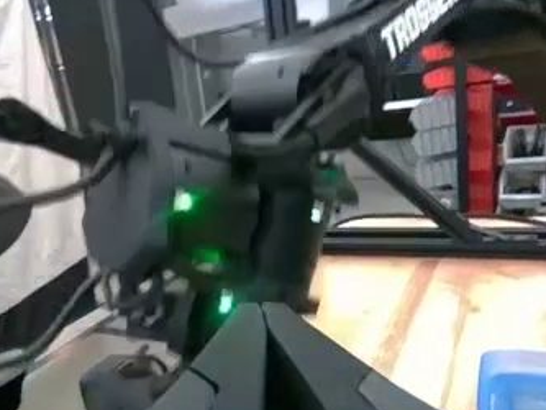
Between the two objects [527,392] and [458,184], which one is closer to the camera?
[527,392]

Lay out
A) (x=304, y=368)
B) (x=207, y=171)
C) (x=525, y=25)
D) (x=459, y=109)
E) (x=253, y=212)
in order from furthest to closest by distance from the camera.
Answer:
1. (x=459, y=109)
2. (x=525, y=25)
3. (x=253, y=212)
4. (x=207, y=171)
5. (x=304, y=368)

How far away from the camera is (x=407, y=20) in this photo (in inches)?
13.15

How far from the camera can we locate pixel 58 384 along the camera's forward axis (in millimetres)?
1896

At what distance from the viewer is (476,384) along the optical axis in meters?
0.43

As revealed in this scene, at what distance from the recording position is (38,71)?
2283mm

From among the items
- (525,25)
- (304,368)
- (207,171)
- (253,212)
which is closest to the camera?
(304,368)

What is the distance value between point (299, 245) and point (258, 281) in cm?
2.9

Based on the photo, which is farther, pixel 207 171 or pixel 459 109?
pixel 459 109

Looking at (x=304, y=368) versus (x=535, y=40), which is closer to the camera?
(x=304, y=368)

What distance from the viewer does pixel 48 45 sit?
233.3 cm

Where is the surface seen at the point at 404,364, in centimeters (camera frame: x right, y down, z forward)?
(11.2, 13.9, 47.1)

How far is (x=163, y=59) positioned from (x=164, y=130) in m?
2.88

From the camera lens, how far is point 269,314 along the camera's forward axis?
0.10m

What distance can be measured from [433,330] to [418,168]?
218.5 cm

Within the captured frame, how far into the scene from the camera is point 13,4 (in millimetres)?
2200

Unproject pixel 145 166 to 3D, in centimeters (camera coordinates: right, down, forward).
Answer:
(-5.8, -1.7, 23.5)

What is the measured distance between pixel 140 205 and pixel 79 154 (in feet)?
0.21

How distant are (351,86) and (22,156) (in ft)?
6.97

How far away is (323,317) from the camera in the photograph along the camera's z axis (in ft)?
1.90

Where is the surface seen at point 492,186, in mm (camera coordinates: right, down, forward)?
(926, -77, 2402)

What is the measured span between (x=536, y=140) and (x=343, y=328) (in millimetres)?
1856

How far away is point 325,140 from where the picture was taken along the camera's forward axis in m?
0.28
